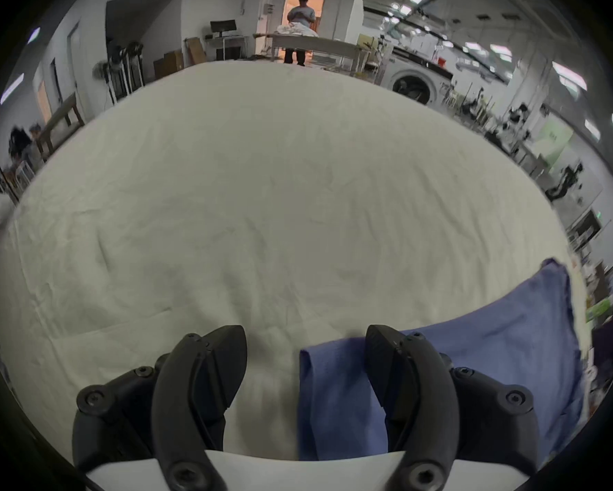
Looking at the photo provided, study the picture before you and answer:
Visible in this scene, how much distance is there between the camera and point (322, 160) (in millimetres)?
198

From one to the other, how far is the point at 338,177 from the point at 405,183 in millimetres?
85

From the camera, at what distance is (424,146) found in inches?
10.73

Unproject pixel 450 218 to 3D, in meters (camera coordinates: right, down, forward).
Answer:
(0.171, -0.031, 0.189)

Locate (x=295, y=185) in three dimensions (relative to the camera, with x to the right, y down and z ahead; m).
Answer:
(-0.010, -0.055, 0.176)

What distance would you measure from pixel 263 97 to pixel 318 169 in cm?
22.5

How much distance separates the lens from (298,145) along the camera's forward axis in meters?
0.21

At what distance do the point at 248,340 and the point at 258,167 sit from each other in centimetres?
15.5

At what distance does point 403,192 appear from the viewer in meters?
0.20

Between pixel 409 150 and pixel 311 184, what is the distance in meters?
0.18

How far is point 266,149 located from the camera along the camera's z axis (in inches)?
7.73

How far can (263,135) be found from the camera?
209 mm

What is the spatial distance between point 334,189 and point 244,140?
123 millimetres

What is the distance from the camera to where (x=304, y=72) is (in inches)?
17.77

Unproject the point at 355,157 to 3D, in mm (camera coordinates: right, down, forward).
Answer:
(57, -103, 209)

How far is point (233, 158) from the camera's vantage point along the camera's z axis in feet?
0.60

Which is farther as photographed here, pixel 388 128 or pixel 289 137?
pixel 388 128

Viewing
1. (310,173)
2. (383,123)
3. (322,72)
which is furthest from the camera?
(322,72)

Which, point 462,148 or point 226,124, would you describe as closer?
point 226,124

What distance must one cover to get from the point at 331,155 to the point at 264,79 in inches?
14.51

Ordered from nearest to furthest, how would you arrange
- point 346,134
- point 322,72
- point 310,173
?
1. point 310,173
2. point 346,134
3. point 322,72

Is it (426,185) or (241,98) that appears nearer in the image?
(426,185)

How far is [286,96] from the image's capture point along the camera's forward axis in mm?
295
